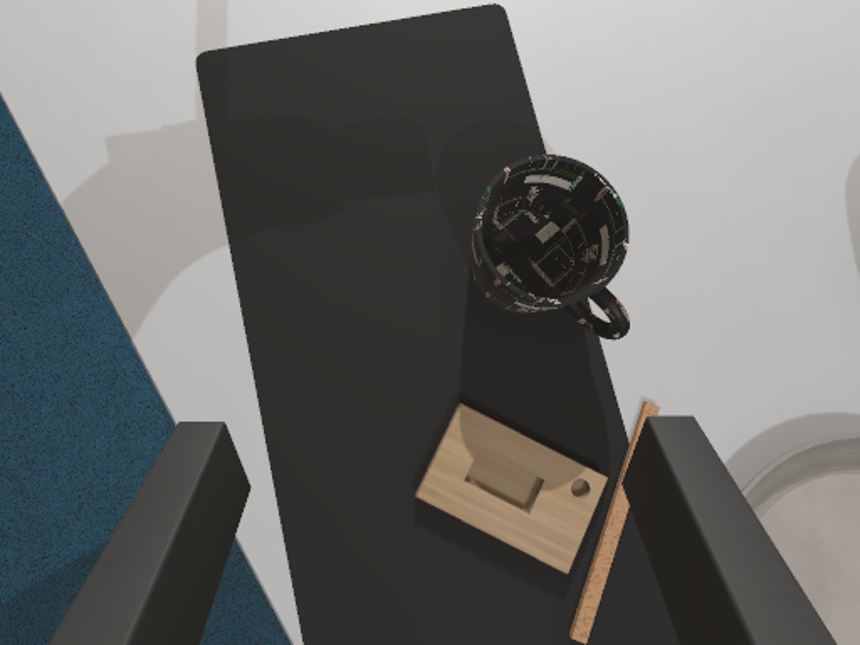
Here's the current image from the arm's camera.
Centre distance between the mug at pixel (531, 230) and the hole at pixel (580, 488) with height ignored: 15 cm
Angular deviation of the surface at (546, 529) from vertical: 90 degrees
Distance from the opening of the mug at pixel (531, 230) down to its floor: 6 cm
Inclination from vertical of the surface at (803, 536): 90 degrees
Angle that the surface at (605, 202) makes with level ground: 86 degrees
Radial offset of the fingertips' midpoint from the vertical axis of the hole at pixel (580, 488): 11 cm
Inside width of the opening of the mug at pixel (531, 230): 8 cm
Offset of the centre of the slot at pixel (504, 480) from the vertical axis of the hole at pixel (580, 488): 5 cm
